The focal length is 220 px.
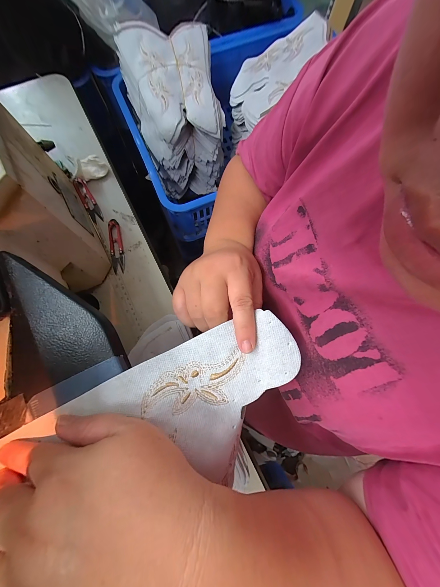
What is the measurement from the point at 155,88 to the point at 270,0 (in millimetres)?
538

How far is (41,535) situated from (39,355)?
0.120 meters

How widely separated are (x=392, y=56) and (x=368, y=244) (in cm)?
13.0

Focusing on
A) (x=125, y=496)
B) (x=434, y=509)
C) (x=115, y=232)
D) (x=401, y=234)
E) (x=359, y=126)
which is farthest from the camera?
(x=115, y=232)

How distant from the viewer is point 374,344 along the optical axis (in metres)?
0.179

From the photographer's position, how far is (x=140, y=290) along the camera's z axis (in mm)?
395

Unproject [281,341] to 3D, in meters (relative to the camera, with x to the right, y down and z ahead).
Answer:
(0.053, 0.042, 0.195)

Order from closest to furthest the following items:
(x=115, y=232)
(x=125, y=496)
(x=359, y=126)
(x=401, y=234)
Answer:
1. (x=401, y=234)
2. (x=125, y=496)
3. (x=359, y=126)
4. (x=115, y=232)

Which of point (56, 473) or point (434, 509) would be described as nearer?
point (56, 473)

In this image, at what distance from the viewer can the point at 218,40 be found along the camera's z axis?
575mm

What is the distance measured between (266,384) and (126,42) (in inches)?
26.74

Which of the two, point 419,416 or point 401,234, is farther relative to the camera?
point 419,416

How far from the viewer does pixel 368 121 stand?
176 mm

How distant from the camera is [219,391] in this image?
0.639 ft

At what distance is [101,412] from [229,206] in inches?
10.39

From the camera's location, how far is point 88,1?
545mm

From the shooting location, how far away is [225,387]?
0.196 meters

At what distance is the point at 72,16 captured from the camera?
1.682 feet

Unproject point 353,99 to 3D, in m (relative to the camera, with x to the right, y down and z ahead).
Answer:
(0.106, -0.154, 0.177)

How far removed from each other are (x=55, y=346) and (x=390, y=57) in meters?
0.337

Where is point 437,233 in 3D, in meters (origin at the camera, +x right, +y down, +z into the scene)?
(0.060, -0.017, 0.061)

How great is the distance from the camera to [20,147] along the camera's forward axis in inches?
10.86

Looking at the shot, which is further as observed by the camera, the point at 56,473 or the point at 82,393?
the point at 82,393
